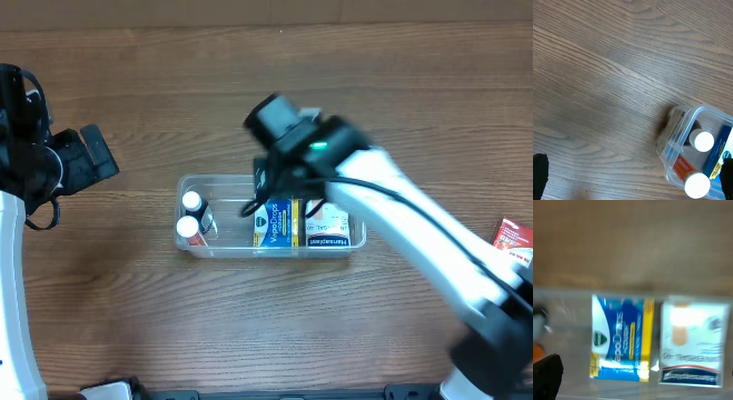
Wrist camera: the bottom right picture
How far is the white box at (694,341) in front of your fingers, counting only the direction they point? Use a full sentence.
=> The forward distance from the fingertips along the tool axis to the white box at (694,341) is 10.4 centimeters.
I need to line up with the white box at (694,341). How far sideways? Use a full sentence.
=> The sideways correction needed to align the end effector with the white box at (694,341) is 5.8 centimeters right.
